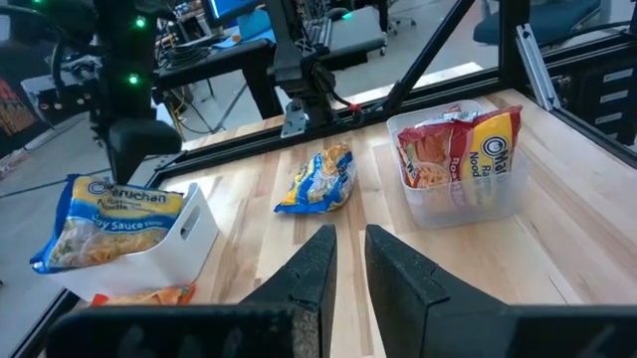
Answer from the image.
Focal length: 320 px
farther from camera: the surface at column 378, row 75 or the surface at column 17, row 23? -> The surface at column 378, row 75.
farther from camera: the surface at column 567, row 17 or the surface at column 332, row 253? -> The surface at column 567, row 17.
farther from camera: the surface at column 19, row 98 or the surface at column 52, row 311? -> The surface at column 19, row 98.
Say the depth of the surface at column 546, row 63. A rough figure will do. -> 58 centimetres.
